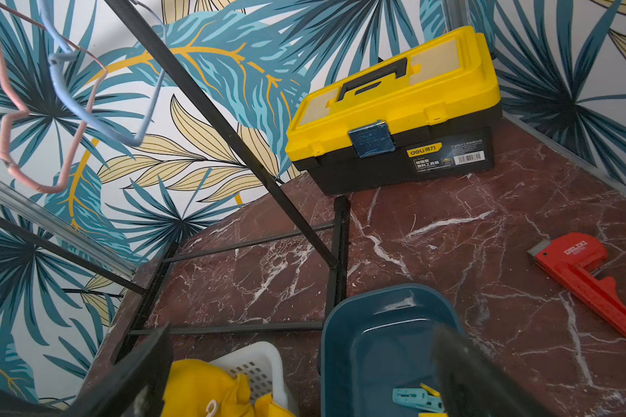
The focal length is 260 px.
Measured left/right from the fingertips, the yellow toolbox near (399, 123) sits 15.1 centimetres to the right.
Along where the gripper points, the separation between its tips and the yellow toolbox near (399, 123) is 34.9 centimetres.
